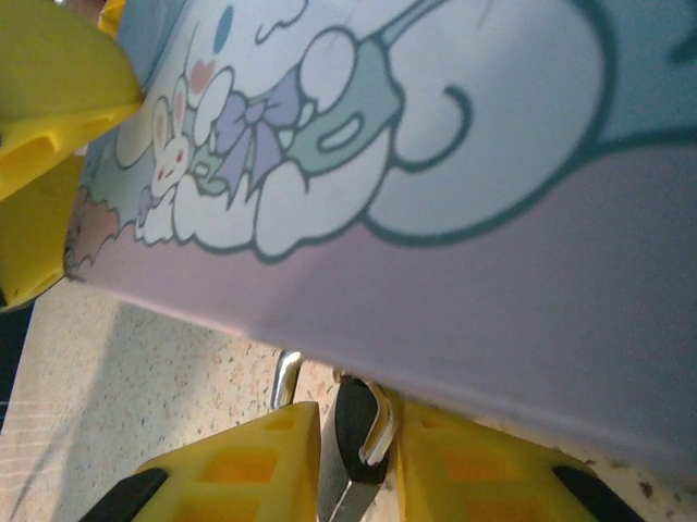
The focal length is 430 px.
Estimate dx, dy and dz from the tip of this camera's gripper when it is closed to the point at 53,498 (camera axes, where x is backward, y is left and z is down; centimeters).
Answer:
(-21.4, 21.7, 13.5)

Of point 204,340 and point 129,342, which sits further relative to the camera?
point 129,342

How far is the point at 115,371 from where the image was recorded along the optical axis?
0.273 metres

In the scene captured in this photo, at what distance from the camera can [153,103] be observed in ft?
0.271

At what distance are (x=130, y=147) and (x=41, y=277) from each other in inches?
3.55

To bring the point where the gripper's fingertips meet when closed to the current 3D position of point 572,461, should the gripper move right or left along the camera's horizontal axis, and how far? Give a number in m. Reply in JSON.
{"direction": "right", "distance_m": 0.033}

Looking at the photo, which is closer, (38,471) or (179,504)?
(179,504)

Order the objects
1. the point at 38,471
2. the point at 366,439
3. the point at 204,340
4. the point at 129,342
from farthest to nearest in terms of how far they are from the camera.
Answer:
1. the point at 38,471
2. the point at 129,342
3. the point at 204,340
4. the point at 366,439

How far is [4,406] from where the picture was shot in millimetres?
519

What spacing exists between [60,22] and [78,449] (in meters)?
0.310

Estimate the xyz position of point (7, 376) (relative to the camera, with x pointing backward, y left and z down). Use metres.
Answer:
(-0.552, 0.449, 0.146)

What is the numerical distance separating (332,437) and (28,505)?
0.399 m

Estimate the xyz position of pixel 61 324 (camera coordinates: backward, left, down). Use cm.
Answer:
(-39.6, 27.1, 5.6)

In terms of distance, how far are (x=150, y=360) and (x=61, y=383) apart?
0.185 metres

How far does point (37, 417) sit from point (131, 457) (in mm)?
234

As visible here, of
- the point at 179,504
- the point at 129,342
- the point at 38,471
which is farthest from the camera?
the point at 38,471

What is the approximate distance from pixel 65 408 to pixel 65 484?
6.1cm

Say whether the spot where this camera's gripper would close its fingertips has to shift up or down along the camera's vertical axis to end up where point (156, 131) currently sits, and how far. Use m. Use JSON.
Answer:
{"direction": "up", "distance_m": 0.060}

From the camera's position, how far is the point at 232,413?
173mm

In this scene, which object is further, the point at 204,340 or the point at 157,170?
the point at 204,340

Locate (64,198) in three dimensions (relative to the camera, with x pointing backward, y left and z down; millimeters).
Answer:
(-147, 100, -23)

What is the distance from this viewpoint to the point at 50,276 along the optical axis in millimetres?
147

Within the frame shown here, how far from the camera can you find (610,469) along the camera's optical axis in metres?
0.081

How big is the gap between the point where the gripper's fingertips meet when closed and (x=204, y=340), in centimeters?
12.8

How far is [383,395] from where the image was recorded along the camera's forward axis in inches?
3.35

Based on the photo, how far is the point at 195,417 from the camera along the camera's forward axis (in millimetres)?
193

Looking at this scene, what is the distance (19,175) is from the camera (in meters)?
0.075
